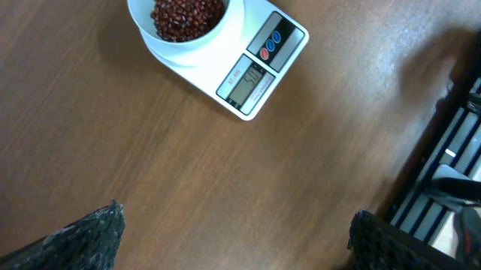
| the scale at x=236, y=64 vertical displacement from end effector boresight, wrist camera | 0.013m up |
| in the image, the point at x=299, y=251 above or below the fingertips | below |
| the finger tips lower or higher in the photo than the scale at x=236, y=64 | lower |
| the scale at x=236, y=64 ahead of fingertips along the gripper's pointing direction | 0.270m |
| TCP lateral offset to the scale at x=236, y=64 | 0.006m left |
